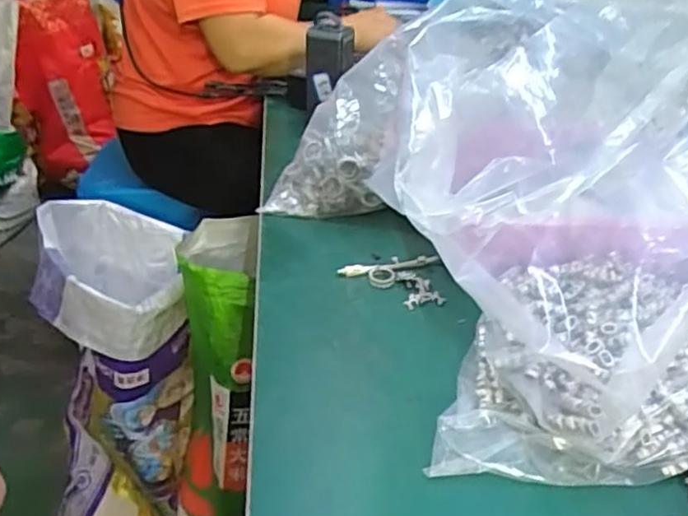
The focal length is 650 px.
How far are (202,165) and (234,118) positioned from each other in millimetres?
98

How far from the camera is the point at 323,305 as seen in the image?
54.4 centimetres

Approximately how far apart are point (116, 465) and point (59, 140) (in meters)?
1.210

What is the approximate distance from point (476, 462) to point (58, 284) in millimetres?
580

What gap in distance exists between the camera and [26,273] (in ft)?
5.827

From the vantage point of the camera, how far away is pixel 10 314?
162.8 centimetres

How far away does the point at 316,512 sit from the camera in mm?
387

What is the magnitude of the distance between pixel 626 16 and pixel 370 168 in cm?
26.5

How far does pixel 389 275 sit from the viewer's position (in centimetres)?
57.5

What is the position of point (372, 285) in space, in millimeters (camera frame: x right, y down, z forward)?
(26, 24, 567)

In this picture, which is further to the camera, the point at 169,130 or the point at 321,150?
the point at 169,130

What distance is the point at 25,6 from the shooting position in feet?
5.351

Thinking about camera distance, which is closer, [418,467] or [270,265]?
[418,467]

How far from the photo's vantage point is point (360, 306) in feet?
1.781

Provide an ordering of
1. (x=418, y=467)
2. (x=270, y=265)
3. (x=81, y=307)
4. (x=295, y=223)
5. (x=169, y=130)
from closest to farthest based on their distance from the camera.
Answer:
(x=418, y=467), (x=270, y=265), (x=295, y=223), (x=81, y=307), (x=169, y=130)

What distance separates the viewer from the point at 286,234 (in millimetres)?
637

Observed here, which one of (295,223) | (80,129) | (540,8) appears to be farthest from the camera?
(80,129)

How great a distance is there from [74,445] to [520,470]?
0.831 metres

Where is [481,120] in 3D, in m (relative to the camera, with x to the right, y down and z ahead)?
(0.107, -0.107, 0.492)

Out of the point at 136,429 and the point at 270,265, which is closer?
the point at 270,265

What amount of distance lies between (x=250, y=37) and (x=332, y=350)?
0.585 metres

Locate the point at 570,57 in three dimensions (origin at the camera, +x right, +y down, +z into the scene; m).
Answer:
(0.176, -0.156, 0.484)

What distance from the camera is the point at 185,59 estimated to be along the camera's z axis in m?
1.049
